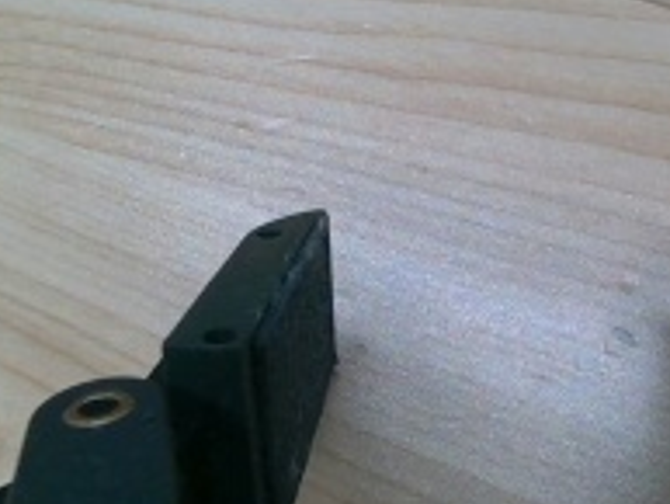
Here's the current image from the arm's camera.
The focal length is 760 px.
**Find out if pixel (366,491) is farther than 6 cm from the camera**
yep

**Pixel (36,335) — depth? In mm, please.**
about 117 mm

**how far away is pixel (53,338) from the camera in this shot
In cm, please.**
about 11.6 cm

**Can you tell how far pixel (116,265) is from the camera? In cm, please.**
about 12.1 cm

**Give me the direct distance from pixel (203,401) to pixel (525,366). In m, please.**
about 0.052 m

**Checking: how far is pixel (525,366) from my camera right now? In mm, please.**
about 103 mm

